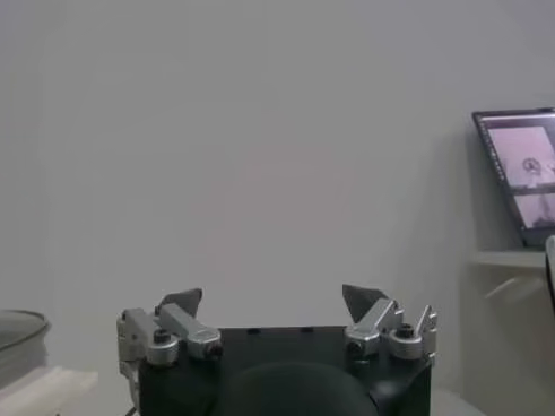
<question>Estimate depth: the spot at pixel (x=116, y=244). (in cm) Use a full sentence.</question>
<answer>Looking through the camera, the spot at pixel (x=116, y=244) is about 56.1 cm away.</answer>
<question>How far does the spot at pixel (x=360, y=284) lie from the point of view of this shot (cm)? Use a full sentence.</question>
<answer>The depth of the spot at pixel (x=360, y=284) is 61.8 cm.</answer>
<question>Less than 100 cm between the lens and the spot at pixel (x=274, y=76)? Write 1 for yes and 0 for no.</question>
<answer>1</answer>
